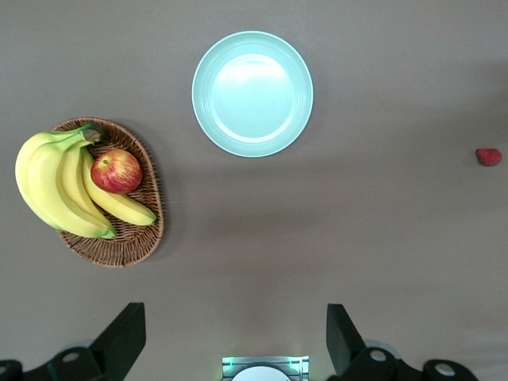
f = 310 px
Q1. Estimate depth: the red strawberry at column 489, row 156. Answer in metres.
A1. 0.536 metres

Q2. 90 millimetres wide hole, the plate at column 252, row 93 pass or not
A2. no

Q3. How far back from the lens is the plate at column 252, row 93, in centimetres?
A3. 51.9 centimetres

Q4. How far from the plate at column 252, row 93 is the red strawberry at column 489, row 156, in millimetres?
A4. 429 millimetres

